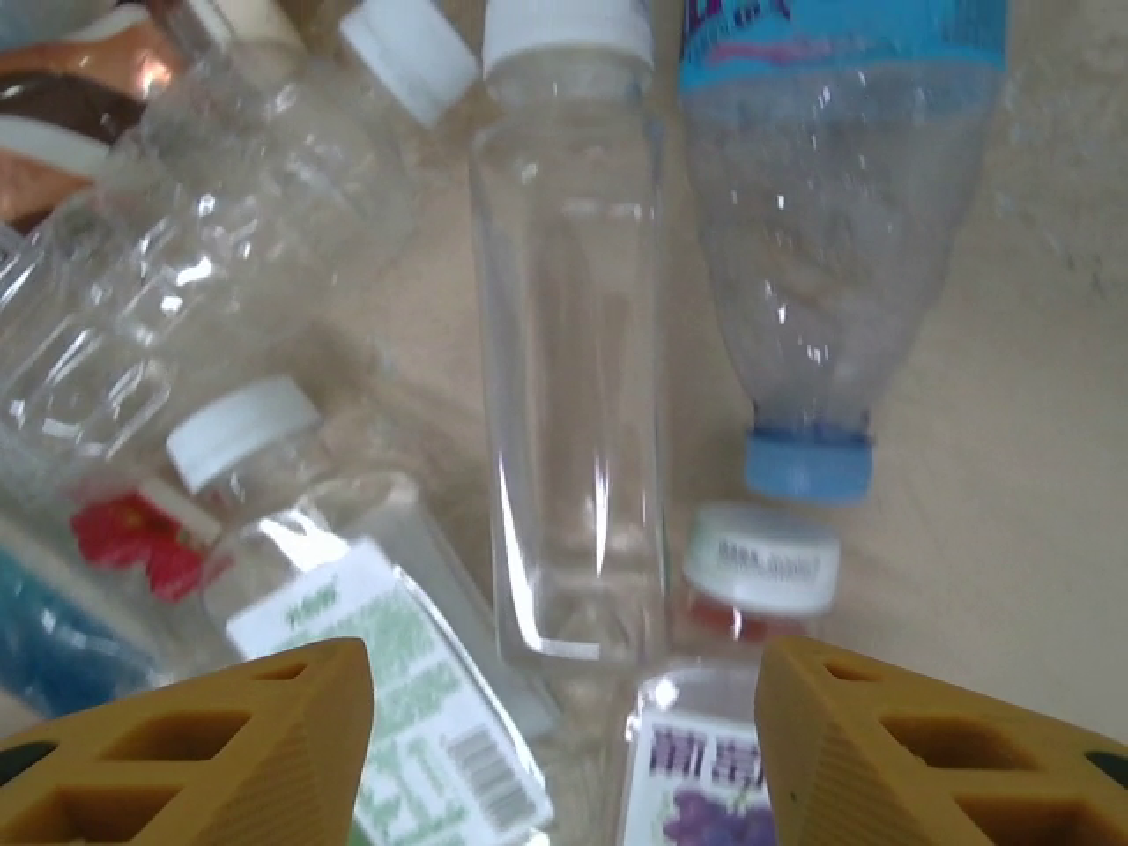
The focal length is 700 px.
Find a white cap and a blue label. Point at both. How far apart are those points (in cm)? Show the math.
White cap: at (265, 413), depth ≈ 18.9 cm
Blue label: at (734, 39), depth ≈ 15.4 cm
Gap across the image ≈ 14.5 cm
Depth gap = 18.9 - 15.4 = 3.5 cm
Distance = √(gap across the image² + depth gap²) = √(14.5² + 3.5²) = 14.9 cm
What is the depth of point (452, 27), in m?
0.163
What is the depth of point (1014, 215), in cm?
19.0
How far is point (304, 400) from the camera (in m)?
0.201
